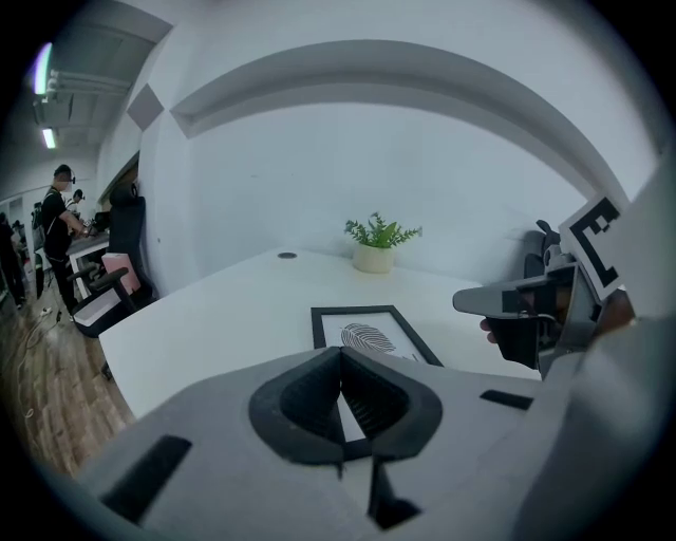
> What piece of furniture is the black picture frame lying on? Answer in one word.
Table
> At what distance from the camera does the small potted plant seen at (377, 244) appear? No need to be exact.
That's 47 centimetres.
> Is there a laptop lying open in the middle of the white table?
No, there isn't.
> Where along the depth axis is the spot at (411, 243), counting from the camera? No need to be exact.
Roughly 53 centimetres.
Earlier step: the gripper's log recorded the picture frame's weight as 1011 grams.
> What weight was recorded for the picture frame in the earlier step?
1011 grams
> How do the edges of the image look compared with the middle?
The corners are dark and the view is curved, as with a fisheye lens.
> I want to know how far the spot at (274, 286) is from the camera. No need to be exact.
I'd estimate 33 centimetres.
